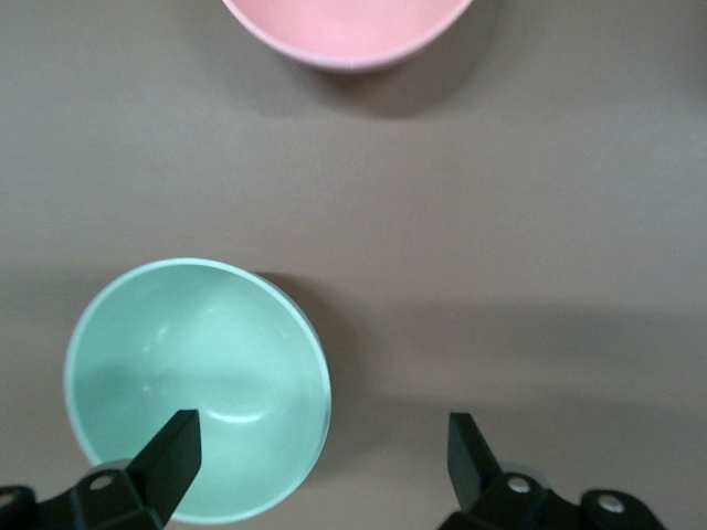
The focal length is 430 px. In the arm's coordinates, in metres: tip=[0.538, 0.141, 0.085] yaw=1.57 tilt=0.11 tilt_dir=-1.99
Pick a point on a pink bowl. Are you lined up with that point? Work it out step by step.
Pink bowl: pixel (349, 35)
Where the gripper would land: (351, 356)
Offset right in the picture ≈ 0.004 m
Offset up in the picture ≈ 0.175 m
Picture right, in the arm's axes = (cos(yaw), sin(yaw)) = (cos(1.57), sin(1.57)) = (0.001, 1.000)
Picture up, in the arm's axes = (-sin(yaw), cos(yaw)) = (-1.000, 0.001)
Move = offset right · picture right + offset up · picture up = 0.004 · (0.001, 1.000) + 0.175 · (-1.000, 0.001) = (-0.175, 0.004) m
Goal = tip + move = (0.538, 0.141) + (-0.175, 0.004) = (0.363, 0.145) m
Distance to move = √((-0.175)² + 0.004²) = 0.175 m
Lined up (within 0.02 m)? 0.175 ≥ 0.02, so no
